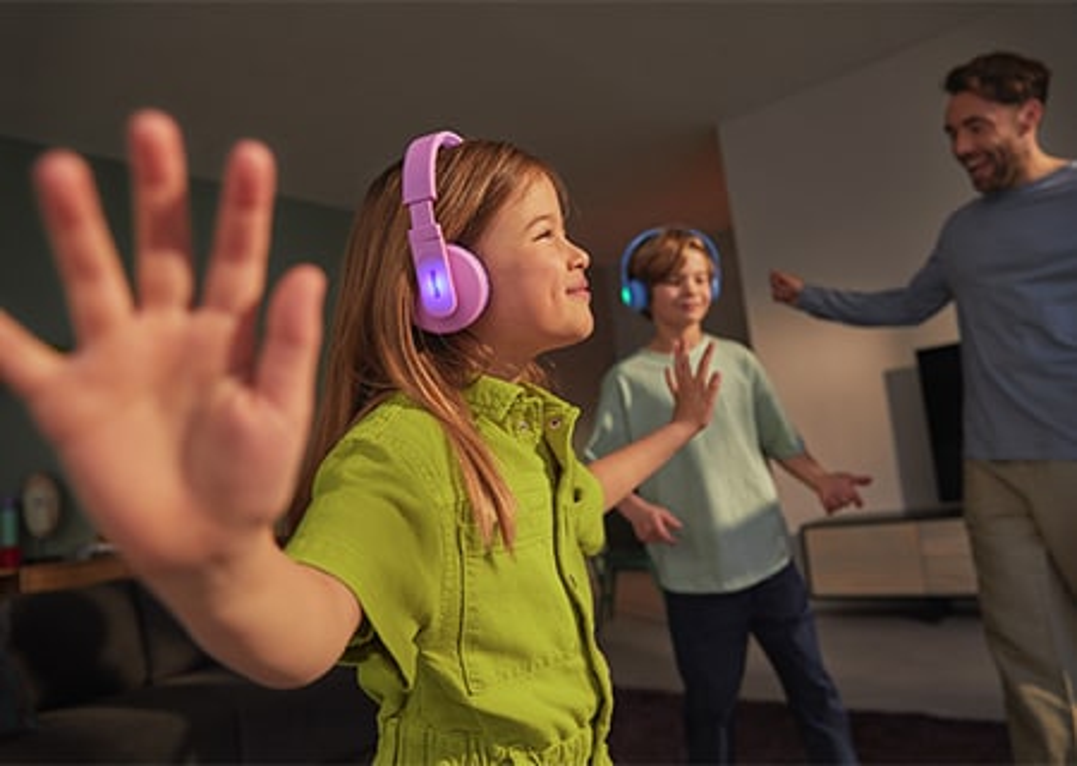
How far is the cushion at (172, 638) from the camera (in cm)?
233.4
